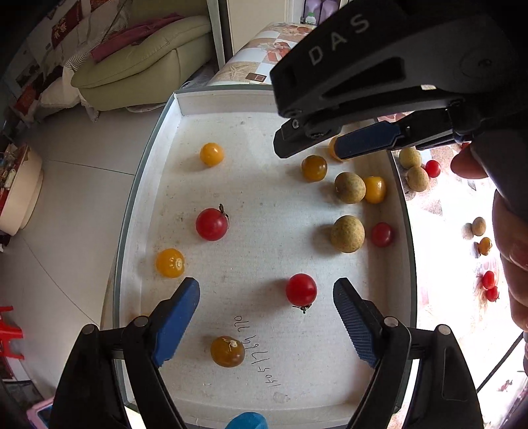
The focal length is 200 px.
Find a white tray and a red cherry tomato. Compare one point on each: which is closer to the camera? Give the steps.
White tray: pixel (281, 216), depth ~ 15.6 cm
Red cherry tomato: pixel (211, 222), depth ~ 13.3 cm
Comparison: 13.3 < 15.6
Answer: red cherry tomato
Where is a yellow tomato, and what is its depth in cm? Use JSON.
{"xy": [375, 183], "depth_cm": 14.9}
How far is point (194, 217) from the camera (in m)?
0.155
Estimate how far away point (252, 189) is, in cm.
16.4
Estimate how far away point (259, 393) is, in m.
0.113
